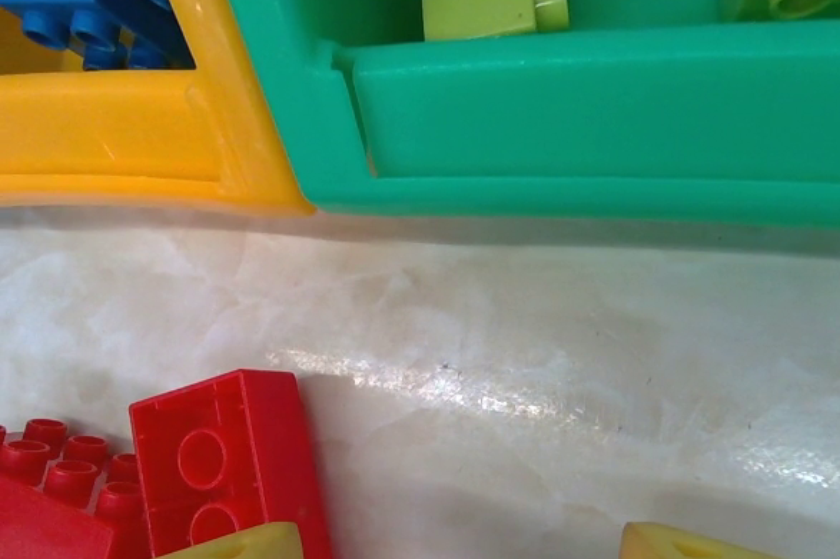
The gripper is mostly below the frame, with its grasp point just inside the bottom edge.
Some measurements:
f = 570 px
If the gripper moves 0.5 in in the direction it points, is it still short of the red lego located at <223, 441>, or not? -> yes
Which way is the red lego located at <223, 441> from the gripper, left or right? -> left
